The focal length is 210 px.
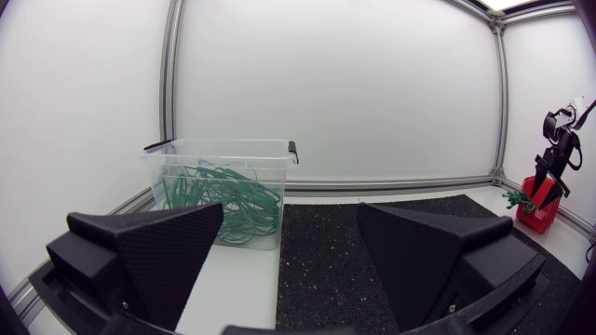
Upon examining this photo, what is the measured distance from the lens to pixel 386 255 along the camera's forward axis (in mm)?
73

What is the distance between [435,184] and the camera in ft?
1.992

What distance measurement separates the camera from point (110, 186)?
0.344 meters

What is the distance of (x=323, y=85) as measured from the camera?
59.0 cm

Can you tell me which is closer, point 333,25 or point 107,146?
point 107,146

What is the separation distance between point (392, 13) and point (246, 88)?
21.60 inches

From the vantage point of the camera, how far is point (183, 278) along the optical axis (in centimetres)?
6.4

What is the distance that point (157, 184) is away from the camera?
32.0cm

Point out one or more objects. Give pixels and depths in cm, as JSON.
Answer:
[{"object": "mat", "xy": [325, 261], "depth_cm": 30.5}, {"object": "bin", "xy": [223, 147], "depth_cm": 47.4}]

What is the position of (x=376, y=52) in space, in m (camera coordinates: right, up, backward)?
(0.272, 0.309, -0.565)

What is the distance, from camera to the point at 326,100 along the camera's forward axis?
59.9 centimetres

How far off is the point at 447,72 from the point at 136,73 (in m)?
0.989

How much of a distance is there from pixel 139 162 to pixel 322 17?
67.3 centimetres

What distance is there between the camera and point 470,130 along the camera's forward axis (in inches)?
24.12

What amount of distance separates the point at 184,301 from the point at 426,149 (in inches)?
30.41

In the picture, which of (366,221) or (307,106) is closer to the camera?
(366,221)

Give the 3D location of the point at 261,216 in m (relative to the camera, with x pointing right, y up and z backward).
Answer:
(-0.045, -0.104, -0.328)

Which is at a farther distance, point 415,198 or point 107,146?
point 415,198
